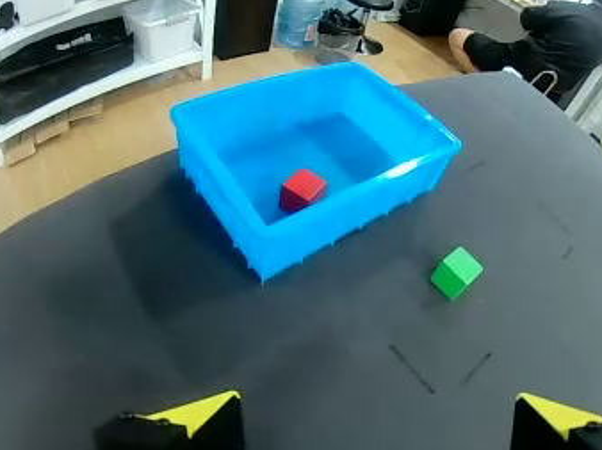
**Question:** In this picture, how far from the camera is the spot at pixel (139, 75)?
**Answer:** Around 1545 mm.

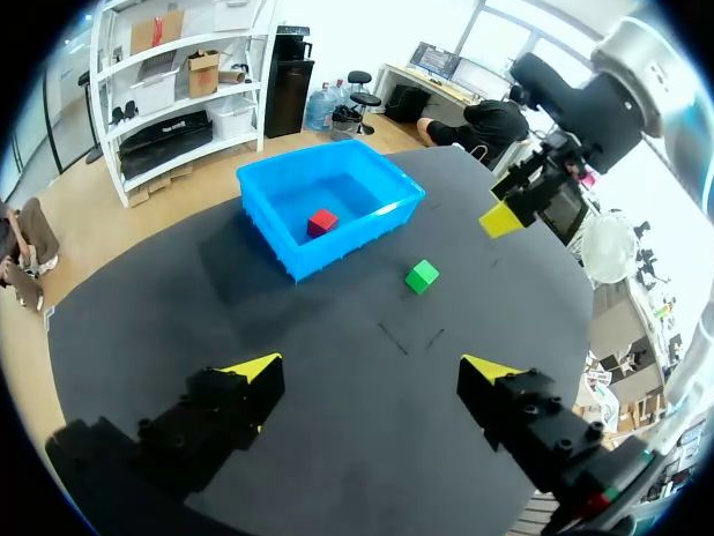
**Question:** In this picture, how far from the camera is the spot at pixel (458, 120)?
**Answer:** Around 2267 mm.

